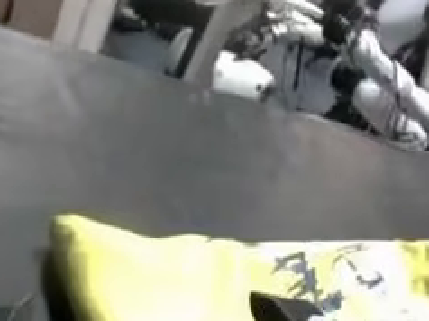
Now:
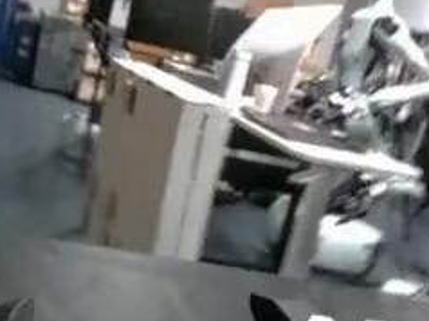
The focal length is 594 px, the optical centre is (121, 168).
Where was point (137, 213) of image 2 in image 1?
[34, 17]
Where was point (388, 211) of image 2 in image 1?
[283, 56]
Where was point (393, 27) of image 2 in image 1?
out of view
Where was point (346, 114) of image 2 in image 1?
out of view
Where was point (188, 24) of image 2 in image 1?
out of view
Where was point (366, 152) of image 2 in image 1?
out of view
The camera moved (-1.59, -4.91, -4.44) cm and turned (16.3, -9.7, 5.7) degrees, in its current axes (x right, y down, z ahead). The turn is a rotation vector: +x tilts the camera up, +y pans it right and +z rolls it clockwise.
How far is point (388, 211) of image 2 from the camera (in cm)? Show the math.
Match in image 1: (283, 56)
Lens distortion: small
Corrected for the turn = (283, 56) rotated by (-16.3, 9.7, -5.7) degrees = (390, 204)
Disparity in y = 204 - 211 = -7 px, too small to triangulate
Depth by eye: about 411.0 cm
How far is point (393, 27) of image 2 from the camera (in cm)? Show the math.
Match in image 1: out of view, so can't triangulate
Depth by eye: about 269.7 cm
